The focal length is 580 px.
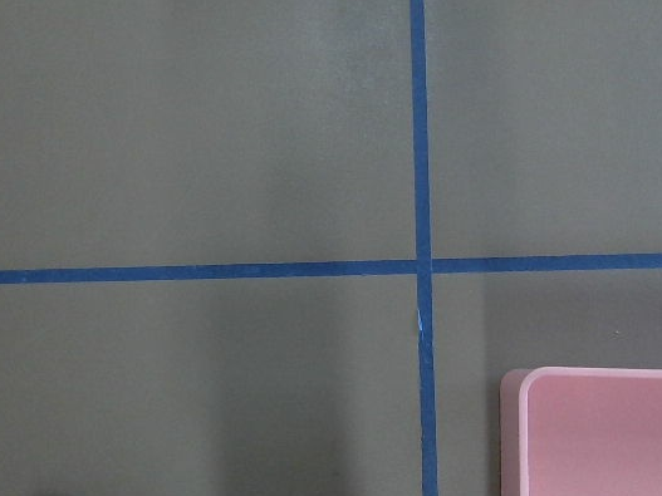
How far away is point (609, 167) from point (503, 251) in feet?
0.308

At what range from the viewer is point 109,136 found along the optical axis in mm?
439

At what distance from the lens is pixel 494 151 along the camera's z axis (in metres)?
0.406

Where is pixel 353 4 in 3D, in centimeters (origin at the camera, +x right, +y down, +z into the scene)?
(1.7, -17.9, 43.1)

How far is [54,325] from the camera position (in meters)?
0.426

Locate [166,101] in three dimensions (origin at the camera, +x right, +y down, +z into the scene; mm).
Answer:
(-122, -109, 437)

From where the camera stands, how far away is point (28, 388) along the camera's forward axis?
16.63 inches

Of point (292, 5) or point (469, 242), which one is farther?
point (292, 5)

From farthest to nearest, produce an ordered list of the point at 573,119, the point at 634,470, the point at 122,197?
the point at 122,197 → the point at 573,119 → the point at 634,470

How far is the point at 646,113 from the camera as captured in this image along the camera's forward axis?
398mm

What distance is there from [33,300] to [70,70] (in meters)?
0.175

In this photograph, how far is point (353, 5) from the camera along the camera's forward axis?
430 mm

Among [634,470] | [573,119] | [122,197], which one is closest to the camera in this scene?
[634,470]

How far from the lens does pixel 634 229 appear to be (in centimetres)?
39.0

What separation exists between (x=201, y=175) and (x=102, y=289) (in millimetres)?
109

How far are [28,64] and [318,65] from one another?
0.734ft

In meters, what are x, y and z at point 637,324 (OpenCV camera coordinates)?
(0.205, 0.051, 0.381)

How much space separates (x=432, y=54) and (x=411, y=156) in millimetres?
77

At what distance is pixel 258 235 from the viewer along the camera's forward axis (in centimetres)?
41.7

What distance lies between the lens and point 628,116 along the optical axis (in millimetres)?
399

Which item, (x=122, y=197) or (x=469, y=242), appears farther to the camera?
(x=122, y=197)

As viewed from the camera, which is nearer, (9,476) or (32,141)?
(9,476)

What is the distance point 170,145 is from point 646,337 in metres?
0.359
